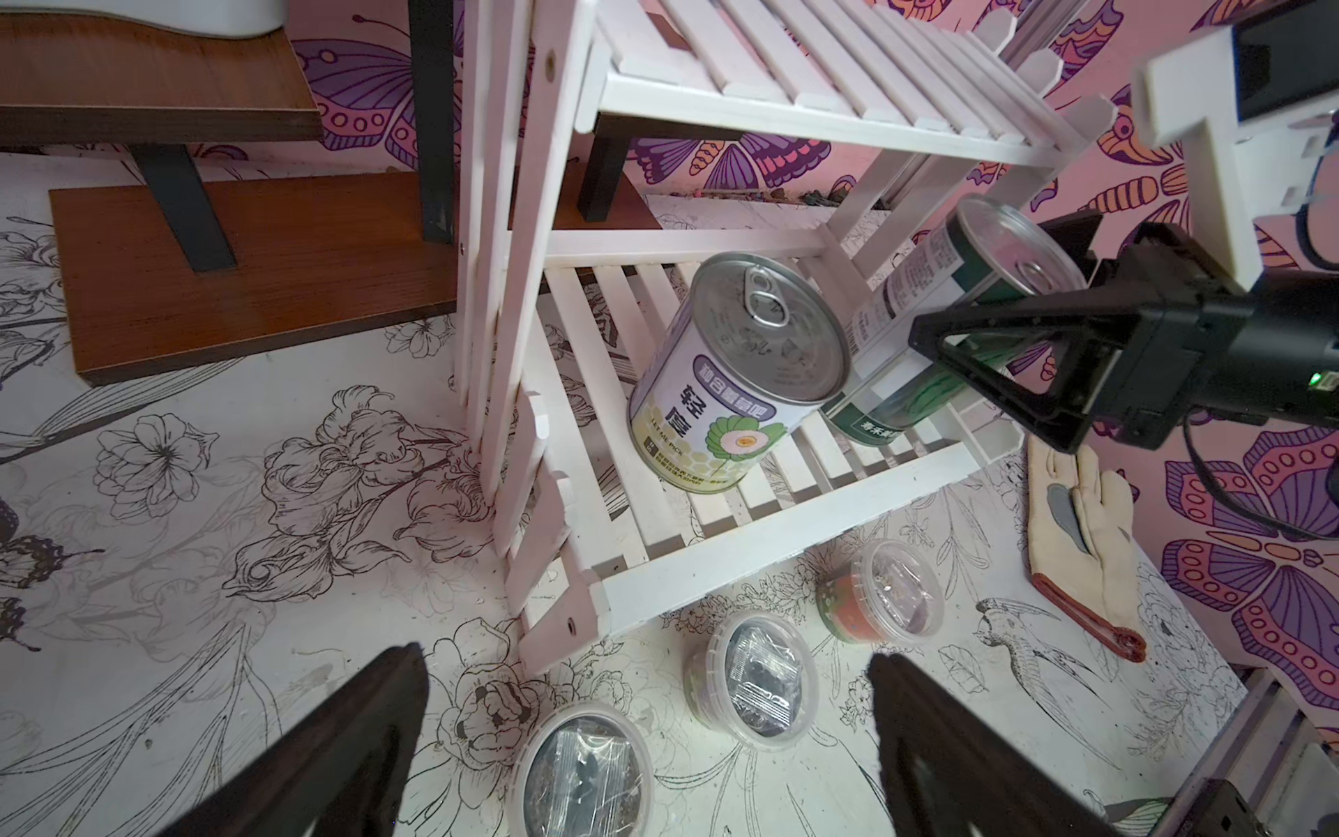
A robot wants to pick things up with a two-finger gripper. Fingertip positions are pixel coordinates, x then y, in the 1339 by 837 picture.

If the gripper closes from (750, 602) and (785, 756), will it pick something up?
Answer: Yes

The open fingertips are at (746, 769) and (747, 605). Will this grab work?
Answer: Yes

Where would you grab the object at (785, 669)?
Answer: [[725, 600], [757, 772]]

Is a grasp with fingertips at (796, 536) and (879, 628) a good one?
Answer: No

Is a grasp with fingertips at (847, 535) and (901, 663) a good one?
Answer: Yes

